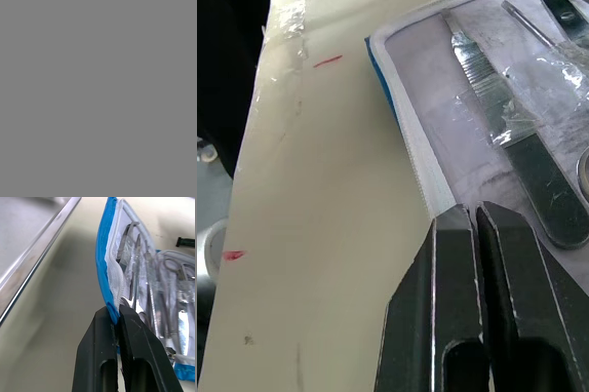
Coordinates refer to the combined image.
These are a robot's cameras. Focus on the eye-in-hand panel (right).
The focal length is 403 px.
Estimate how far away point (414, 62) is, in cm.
15.7
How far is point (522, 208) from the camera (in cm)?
10.9
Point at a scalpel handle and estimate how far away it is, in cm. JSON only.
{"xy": [522, 147], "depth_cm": 11.8}
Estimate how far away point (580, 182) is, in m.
0.106
